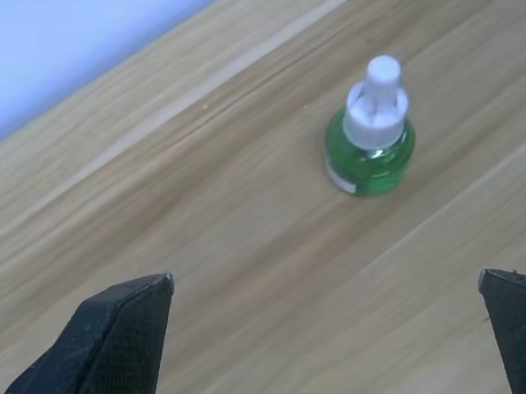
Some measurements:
- Please state how far the white cap at [378, 99] has to travel left/right, up/down and forward/back, in directions relative to the camera, to get to the bottle at [370, 136].
- Left by 0 centimetres / down by 1 centimetre / forward by 2 centimetres
- Is the white cap at [378, 99] too wide for the robot's fingers, which open to 6 centimetres?
A) Yes
B) No
- B) No
